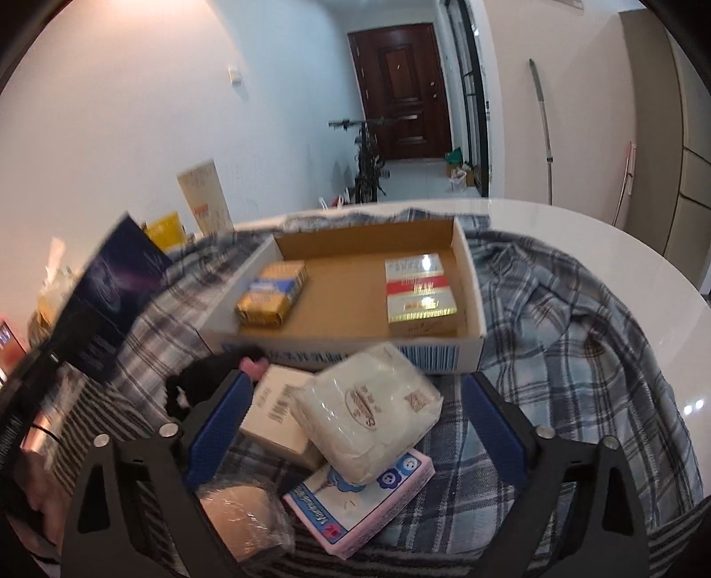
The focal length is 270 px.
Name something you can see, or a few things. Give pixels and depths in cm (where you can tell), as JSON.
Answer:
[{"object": "pink packet", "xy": [369, 502], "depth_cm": 10.5}, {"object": "white packet", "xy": [369, 413], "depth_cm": 12.6}, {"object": "tray", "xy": [471, 284], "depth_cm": 19.9}, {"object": "round white table", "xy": [622, 248]}, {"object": "beige box", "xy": [277, 418], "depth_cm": 14.0}]

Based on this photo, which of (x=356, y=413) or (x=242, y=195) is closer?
(x=356, y=413)

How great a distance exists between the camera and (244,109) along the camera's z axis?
1050 mm

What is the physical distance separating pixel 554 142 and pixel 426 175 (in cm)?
213.7

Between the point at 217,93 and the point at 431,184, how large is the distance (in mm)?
2395

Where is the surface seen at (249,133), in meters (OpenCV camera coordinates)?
(-0.529, -0.829, 1.134)

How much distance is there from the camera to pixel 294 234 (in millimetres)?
344

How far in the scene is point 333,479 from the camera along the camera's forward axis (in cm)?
12.3

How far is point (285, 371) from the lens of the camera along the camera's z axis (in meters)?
0.166

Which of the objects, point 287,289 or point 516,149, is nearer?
point 287,289

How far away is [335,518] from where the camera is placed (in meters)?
0.100

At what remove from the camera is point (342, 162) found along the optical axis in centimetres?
247.8

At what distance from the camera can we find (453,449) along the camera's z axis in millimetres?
136

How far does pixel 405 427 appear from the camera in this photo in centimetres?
12.6

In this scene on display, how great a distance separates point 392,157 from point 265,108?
2867 millimetres

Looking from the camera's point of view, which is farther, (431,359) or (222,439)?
(431,359)

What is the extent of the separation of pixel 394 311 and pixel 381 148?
408.7cm

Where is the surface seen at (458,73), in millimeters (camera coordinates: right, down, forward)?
(1125, -2418, 2043)
